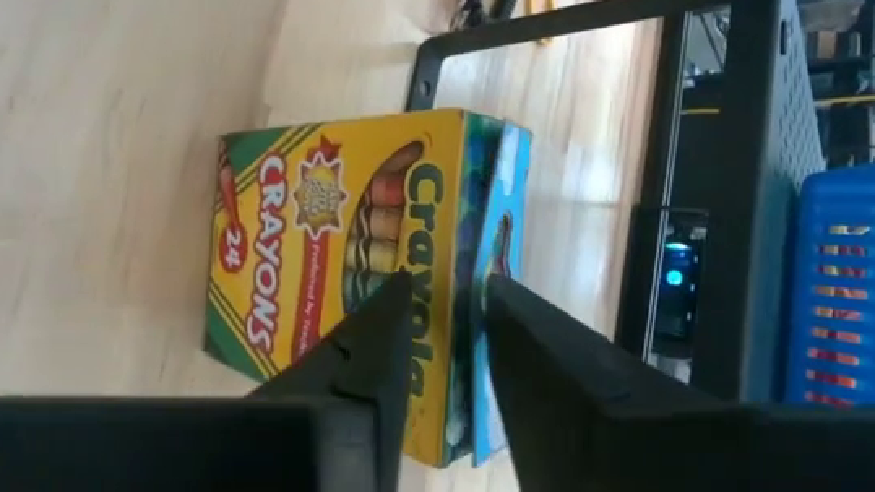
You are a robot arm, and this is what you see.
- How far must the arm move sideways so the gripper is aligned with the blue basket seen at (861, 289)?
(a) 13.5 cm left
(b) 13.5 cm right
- (b)
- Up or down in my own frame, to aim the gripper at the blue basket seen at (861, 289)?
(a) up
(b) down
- (b)
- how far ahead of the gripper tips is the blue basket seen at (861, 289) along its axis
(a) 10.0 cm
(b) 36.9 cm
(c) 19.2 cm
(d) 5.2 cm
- (d)
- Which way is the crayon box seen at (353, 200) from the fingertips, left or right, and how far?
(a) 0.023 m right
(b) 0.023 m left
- (b)
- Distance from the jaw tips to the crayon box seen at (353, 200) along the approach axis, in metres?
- 0.017 m.
